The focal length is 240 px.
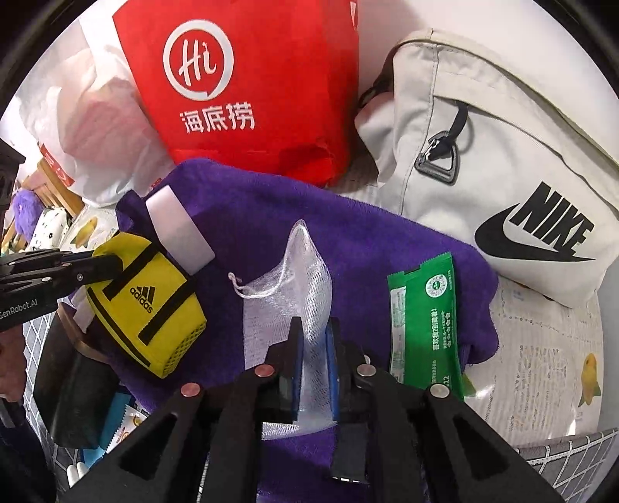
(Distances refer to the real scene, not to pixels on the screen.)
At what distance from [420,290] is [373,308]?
0.038m

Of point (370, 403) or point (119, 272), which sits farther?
point (119, 272)

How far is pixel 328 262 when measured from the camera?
0.194m

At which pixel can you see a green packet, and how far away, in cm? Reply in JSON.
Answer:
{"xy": [426, 317], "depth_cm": 14.2}

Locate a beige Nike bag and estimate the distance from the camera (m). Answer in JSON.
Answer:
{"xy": [503, 155], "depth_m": 0.113}

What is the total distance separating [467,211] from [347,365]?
14.2 cm

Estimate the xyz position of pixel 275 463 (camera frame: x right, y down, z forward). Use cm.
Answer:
(-2.5, 12.9, 11.1)

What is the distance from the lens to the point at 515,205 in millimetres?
122

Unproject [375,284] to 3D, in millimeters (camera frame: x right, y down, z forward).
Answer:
(47, 17, 181)

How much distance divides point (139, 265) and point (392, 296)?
0.644 feet

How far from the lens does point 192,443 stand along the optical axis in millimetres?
42

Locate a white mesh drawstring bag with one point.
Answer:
(294, 286)

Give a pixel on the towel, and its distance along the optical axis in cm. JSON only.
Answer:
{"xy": [368, 232], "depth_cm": 18.7}

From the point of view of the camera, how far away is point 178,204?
0.167m

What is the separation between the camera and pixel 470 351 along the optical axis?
0.385ft

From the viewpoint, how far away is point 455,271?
0.475 feet

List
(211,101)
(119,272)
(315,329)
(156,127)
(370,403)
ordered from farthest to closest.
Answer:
1. (156,127)
2. (211,101)
3. (119,272)
4. (315,329)
5. (370,403)

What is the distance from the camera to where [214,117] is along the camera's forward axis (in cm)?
18.2

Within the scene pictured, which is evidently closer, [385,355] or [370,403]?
[370,403]

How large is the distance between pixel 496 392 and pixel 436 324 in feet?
0.302

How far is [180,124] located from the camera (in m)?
0.199
